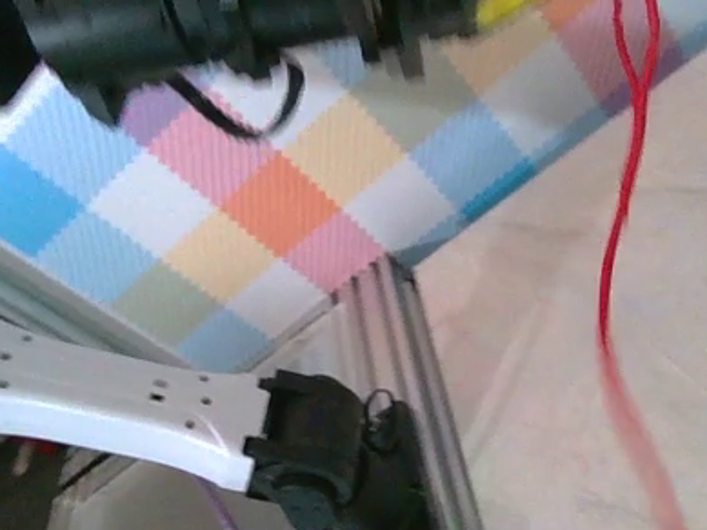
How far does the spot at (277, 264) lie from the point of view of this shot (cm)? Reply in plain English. 77.3 centimeters or so.
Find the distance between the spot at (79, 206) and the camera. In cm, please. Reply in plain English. The spot at (79, 206) sits about 71.4 centimeters away.
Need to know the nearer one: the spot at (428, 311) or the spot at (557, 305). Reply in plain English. The spot at (557, 305) sits closer.
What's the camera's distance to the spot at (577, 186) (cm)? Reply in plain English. It's about 62.5 centimeters away.
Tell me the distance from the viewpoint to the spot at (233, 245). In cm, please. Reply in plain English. That's 75.6 centimeters.
